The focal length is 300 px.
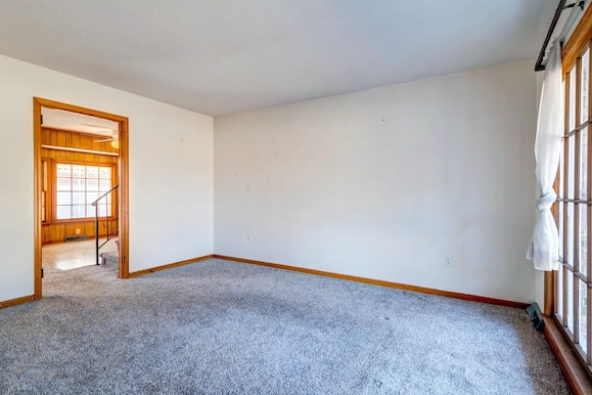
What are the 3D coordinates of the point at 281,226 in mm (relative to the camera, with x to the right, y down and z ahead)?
(-206, 424, 4439)

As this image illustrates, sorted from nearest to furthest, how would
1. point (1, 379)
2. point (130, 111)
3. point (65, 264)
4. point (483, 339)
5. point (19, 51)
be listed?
point (1, 379), point (483, 339), point (19, 51), point (130, 111), point (65, 264)

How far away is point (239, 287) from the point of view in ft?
11.8

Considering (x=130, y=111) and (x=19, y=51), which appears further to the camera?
(x=130, y=111)

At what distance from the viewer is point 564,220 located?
2.20m

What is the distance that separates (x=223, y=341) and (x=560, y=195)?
9.21 ft

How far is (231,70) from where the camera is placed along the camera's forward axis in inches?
124

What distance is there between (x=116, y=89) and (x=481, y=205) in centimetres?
446

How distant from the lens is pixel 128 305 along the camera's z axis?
3.01m

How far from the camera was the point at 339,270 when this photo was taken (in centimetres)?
392

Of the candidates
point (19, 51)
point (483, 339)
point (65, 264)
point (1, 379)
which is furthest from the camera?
point (65, 264)

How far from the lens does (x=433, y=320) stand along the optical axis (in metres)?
2.62

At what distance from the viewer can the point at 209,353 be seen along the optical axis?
212cm

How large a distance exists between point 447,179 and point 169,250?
12.7 feet

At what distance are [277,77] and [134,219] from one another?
2.62 m

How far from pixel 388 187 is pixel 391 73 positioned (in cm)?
127

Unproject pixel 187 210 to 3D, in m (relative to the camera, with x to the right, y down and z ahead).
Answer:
(-1.69, 0.20, 4.78)

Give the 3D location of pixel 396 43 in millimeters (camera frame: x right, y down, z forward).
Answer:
(852, -1308, 2519)

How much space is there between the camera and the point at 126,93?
12.9 feet

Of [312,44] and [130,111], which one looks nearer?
[312,44]

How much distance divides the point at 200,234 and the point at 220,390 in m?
3.49

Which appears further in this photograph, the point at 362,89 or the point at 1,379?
the point at 362,89

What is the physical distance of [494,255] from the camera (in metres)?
3.00
